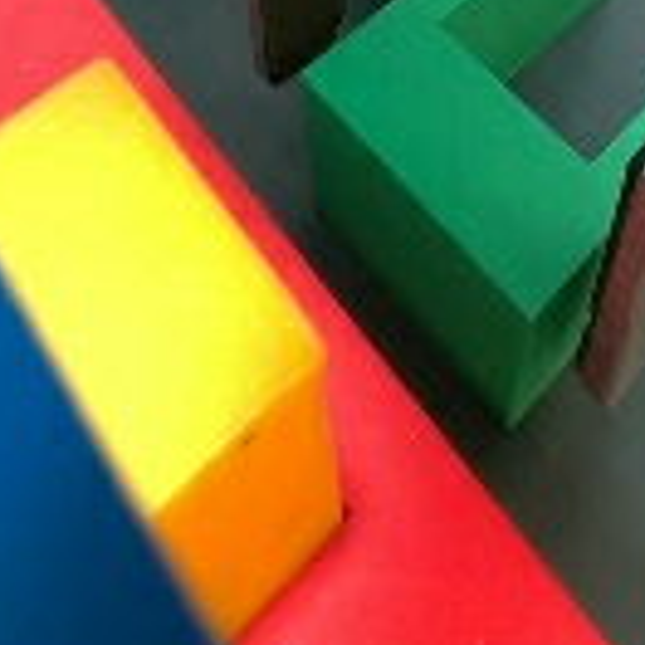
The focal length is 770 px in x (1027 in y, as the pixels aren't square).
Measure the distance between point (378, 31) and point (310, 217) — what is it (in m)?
0.036

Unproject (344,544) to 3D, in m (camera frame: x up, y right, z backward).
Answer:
(-0.019, 0.003, -0.086)

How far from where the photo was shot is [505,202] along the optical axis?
13.6 centimetres

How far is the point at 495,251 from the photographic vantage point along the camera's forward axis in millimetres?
132

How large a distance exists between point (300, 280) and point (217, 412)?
0.040m

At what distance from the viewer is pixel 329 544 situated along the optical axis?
0.281ft

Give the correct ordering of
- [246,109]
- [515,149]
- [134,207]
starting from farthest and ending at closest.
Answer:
[246,109] > [515,149] > [134,207]

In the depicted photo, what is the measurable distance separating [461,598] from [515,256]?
0.199 ft

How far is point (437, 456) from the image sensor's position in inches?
3.52

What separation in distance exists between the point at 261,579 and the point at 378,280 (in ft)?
0.310

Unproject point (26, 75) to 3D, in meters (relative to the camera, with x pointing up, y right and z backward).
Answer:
(0.028, -0.045, -0.121)

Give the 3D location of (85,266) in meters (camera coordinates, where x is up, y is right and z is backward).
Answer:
(0.004, -0.021, -0.070)

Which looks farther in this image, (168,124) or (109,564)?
(168,124)

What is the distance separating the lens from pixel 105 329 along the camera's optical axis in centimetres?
6.6

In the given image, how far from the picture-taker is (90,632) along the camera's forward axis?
27 mm

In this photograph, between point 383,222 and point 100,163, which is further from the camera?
point 383,222

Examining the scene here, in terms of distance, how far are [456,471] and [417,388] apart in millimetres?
67

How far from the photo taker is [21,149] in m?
0.076

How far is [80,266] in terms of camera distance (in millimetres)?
70

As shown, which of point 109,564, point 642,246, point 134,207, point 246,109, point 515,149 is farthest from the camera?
point 246,109

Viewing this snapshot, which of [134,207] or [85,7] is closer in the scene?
[134,207]

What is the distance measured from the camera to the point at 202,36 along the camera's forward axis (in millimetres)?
205
